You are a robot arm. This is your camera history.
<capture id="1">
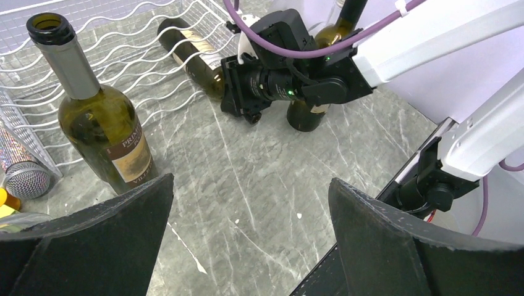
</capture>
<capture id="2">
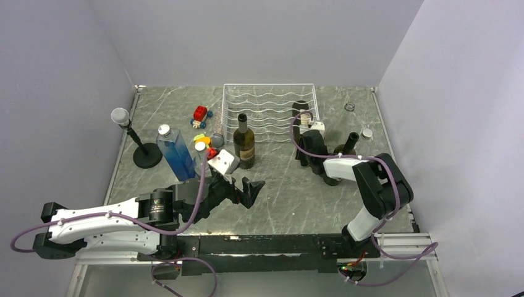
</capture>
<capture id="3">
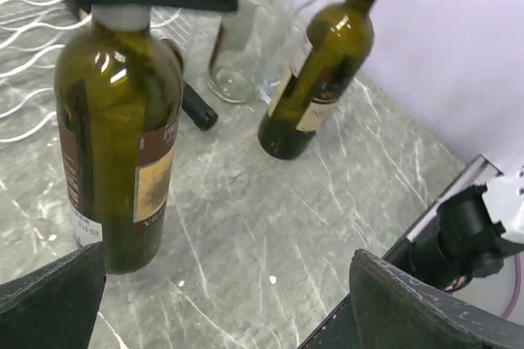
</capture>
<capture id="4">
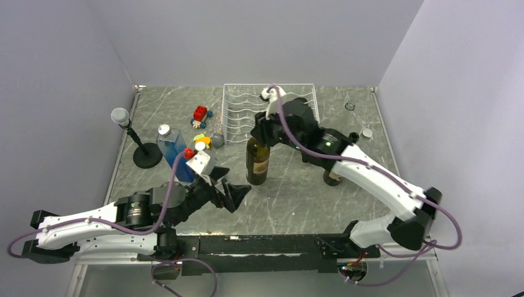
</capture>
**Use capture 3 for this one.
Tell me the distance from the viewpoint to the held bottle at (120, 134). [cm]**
23.3 cm.

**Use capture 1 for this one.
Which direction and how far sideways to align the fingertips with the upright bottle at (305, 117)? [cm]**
8.8 cm to the right.

